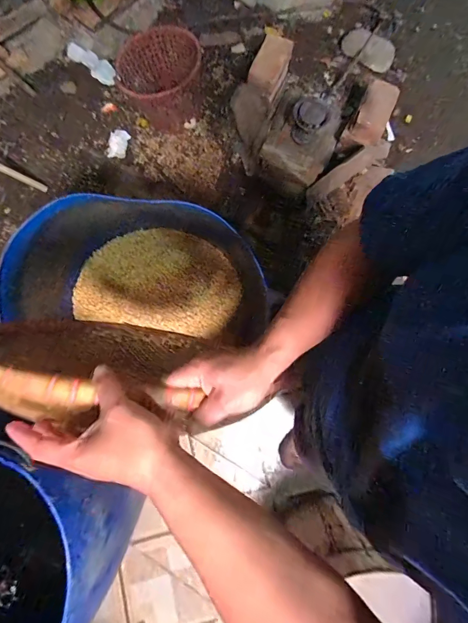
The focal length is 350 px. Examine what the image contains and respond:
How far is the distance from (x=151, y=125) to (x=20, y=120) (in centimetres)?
55.5

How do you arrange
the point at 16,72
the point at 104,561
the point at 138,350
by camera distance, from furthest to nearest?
the point at 16,72, the point at 138,350, the point at 104,561

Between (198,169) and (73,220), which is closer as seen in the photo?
(73,220)

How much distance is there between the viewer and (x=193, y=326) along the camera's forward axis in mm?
1173

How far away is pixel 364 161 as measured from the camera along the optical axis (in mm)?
1235

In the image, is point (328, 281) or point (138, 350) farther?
point (138, 350)

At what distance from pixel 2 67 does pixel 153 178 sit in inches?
28.27

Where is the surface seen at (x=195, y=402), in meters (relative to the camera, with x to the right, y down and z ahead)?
(-0.045, 0.098, 0.419)

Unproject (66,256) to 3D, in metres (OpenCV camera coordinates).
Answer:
(-0.552, -0.187, 1.100)

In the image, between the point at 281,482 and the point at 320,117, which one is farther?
the point at 281,482

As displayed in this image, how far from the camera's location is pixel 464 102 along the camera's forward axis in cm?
132.5

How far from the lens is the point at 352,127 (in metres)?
1.15

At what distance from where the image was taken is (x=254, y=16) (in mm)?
1292

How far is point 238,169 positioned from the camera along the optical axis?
1.25 m

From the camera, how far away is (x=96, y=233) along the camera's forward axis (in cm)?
115.5

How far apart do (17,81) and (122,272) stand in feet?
2.96

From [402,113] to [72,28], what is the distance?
4.639 ft

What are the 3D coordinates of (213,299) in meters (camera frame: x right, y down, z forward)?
(-0.074, -0.052, 1.200)

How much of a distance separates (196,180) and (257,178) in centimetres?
23.4

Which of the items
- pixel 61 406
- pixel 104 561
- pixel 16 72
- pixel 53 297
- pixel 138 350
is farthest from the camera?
pixel 16 72

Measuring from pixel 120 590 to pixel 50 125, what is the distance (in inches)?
68.07

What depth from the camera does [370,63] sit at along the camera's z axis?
129.0 cm

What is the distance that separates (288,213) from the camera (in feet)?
4.05
